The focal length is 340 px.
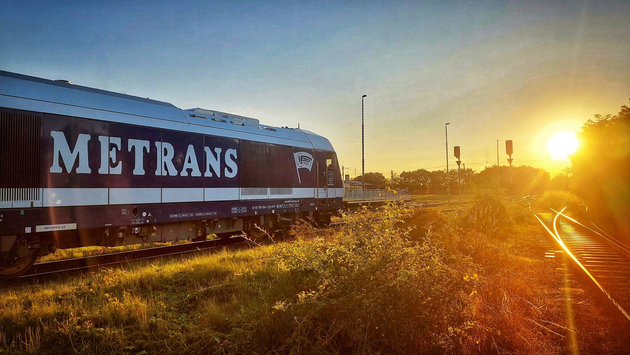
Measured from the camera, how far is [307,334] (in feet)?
12.9

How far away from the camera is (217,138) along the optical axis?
1130 cm

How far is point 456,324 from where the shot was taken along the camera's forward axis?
13.8 feet

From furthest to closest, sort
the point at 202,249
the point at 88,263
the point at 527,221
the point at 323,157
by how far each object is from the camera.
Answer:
1. the point at 527,221
2. the point at 323,157
3. the point at 202,249
4. the point at 88,263

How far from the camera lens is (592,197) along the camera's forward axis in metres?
22.8

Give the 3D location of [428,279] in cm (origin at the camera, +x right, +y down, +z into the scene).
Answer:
(138, 124, 418)

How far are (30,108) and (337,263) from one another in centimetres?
740

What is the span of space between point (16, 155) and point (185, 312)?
5003 millimetres

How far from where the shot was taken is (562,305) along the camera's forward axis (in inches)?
239

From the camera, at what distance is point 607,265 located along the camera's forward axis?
9672 mm

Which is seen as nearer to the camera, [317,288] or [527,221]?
[317,288]

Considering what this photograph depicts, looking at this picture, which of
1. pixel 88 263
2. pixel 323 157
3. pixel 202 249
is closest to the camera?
pixel 88 263

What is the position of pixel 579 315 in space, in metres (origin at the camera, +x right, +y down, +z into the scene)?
(4.42, 2.30, 5.73)

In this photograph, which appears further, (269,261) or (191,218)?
(191,218)

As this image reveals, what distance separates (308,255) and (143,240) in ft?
21.2

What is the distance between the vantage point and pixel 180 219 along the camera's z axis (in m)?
10.0

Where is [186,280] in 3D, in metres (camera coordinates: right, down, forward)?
(-2.76, 2.21, 7.39)

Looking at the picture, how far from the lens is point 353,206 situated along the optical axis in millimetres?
28516

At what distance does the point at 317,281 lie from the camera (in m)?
4.41

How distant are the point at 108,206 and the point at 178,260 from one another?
2372 mm

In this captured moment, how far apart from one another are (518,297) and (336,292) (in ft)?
12.1

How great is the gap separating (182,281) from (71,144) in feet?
13.4

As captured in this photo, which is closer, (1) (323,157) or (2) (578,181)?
(1) (323,157)
